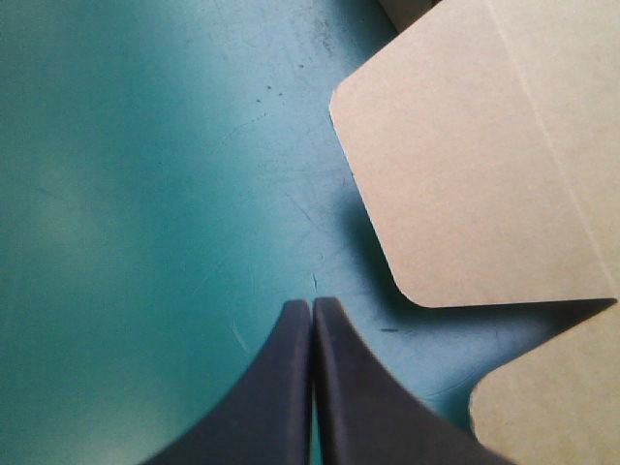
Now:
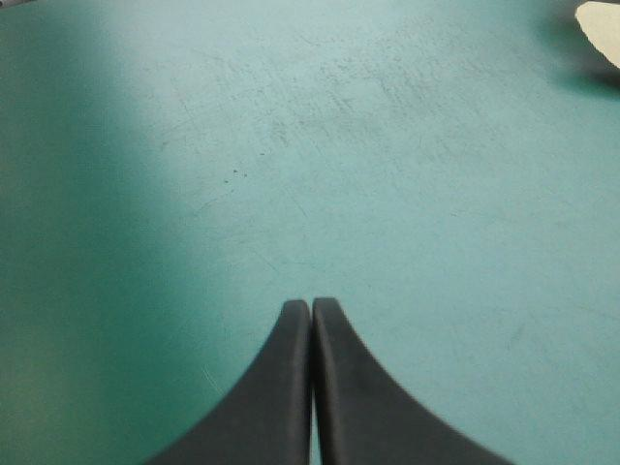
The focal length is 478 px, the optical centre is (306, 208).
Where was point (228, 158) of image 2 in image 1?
[260, 68]
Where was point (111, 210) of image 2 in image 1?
[131, 128]
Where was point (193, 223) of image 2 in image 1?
[221, 153]
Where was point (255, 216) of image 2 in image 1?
[289, 150]
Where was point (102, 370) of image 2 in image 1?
[131, 316]
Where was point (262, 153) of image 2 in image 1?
[300, 65]
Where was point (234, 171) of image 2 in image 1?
[268, 88]
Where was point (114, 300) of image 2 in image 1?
[140, 239]
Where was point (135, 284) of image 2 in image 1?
[160, 222]
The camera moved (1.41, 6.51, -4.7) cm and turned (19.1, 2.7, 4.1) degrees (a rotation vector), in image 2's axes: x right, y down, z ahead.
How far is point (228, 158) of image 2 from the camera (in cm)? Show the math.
Same point in image 1: (260, 68)
Lens distortion: small
Without the rotation = (260, 68) rotated by (-19.1, -2.7, -4.1) degrees = (235, 235)
Shift in y = 235 - 158 = 77 px
Pixels from centre = 235 - 208 = 27 px
Depth = (focal length * move down - pixels from centre * move ahead) / shift = (478 * 6.51 - 27 * (-4.7)) / 77 = (3111.78 - (-126.9)) / 77 = 3238.68 / 77 = 42.1 cm
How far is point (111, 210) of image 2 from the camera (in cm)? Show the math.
Same point in image 1: (131, 128)
Lens distortion: small
Without the rotation = (131, 128) rotated by (-19.1, -2.7, -4.1) degrees = (104, 303)
Shift in y = 303 - 210 = 93 px
Pixels from centre = 303 - 208 = 95 px
Depth = (focal length * move down - pixels from centre * move ahead) / shift = (478 * 6.51 - 95 * (-4.7)) / 93 = (3111.78 - (-446.5)) / 93 = 3558.28 / 93 = 38.3 cm
